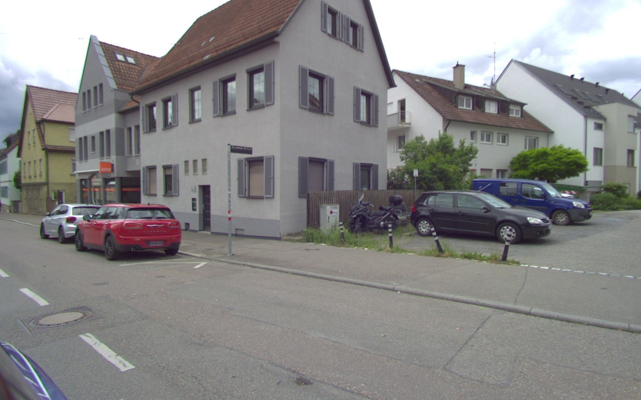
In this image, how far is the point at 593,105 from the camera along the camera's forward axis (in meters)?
30.8

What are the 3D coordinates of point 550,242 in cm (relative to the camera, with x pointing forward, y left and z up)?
(1006, -642, -116)

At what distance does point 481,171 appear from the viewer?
88.2 feet

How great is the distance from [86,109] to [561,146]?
110ft

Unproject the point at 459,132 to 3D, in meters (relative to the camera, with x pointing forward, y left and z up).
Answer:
(25.52, -9.89, 4.66)

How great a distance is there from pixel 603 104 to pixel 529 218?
2846cm

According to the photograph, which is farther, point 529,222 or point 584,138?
point 584,138

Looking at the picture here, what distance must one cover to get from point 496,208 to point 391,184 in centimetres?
748

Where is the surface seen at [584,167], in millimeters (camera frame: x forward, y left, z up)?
(24129, -17668, 2124)

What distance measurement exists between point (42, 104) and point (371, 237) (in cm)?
3740

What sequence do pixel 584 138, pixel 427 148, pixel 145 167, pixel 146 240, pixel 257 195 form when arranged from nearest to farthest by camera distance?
1. pixel 146 240
2. pixel 257 195
3. pixel 145 167
4. pixel 427 148
5. pixel 584 138

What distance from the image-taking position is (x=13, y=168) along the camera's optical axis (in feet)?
141

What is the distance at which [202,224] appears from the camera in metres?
15.5

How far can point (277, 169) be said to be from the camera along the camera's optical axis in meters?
12.0

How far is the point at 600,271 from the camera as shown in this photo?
6.60m

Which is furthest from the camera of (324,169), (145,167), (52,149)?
(52,149)

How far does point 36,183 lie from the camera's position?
33.4 m

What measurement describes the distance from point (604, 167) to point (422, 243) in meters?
29.0

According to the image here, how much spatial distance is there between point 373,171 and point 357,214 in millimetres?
4975

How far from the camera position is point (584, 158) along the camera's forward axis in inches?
955

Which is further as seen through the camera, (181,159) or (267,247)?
(181,159)

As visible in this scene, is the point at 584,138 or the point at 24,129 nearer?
the point at 584,138

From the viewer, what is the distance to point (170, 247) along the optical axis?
9737mm
